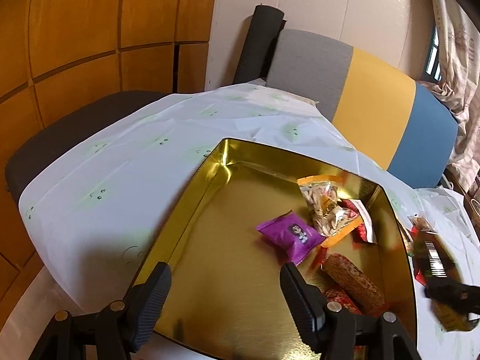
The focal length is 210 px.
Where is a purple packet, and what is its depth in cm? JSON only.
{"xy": [288, 232], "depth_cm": 21.5}
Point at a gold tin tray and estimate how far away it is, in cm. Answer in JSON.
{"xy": [225, 308], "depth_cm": 18.5}
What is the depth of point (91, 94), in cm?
57.4
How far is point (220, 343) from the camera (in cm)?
16.1
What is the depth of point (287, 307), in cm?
18.8
